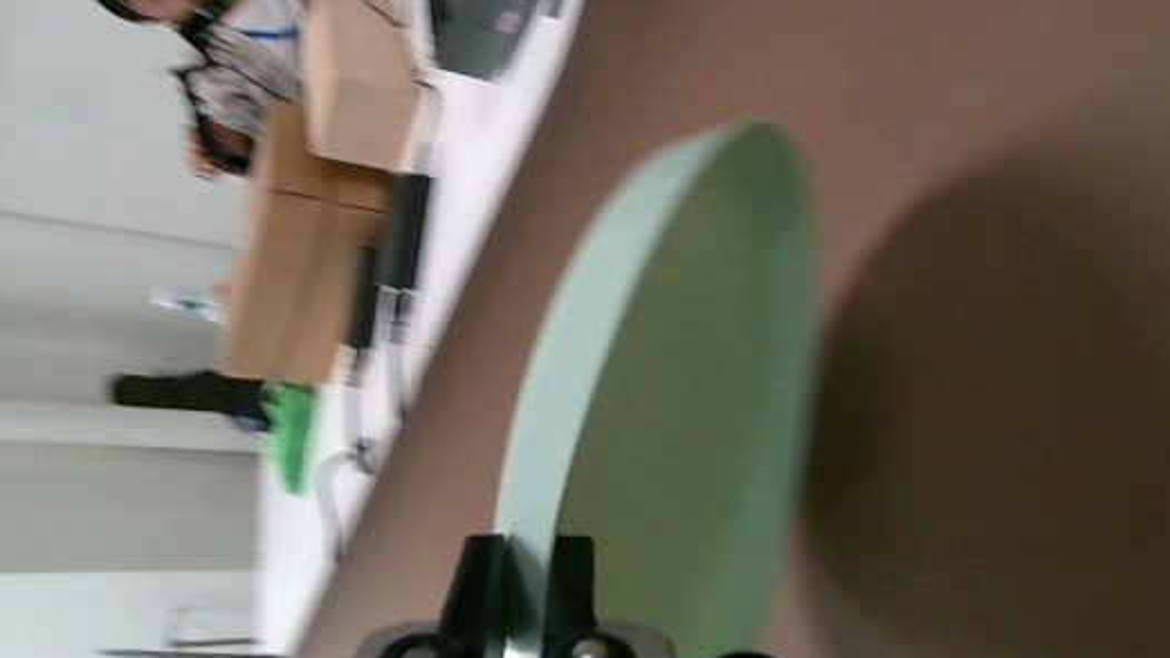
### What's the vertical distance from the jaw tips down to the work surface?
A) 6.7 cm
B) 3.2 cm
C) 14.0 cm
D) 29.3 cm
C

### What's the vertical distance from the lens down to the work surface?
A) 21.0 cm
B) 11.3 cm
A

